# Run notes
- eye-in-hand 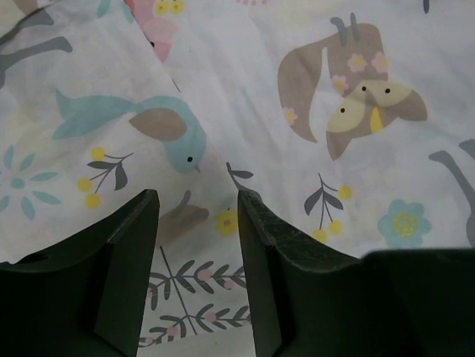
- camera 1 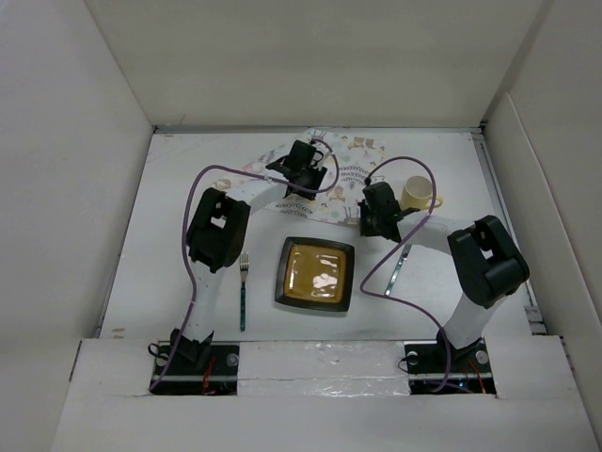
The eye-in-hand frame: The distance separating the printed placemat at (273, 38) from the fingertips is 0.080 meters.
